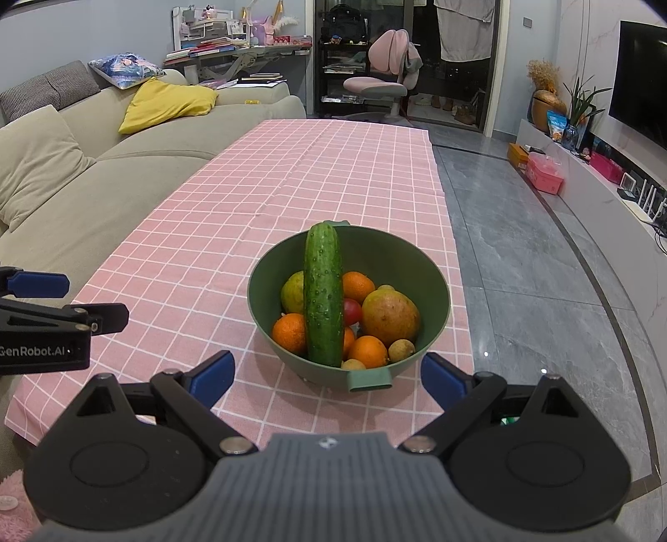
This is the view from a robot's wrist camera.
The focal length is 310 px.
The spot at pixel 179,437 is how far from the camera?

Approximately 5.4 cm

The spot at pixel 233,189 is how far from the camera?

Approximately 61.0 cm

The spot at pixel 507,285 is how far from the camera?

Approximately 100.0 cm

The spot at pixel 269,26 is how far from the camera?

Approximately 196.7 cm

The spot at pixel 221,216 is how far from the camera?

Approximately 53.0 cm

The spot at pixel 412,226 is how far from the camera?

Approximately 51.3 cm

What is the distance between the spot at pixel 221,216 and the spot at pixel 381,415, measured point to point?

Approximately 42.7 cm

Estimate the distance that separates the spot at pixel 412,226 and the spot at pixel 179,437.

Approximately 50.6 cm

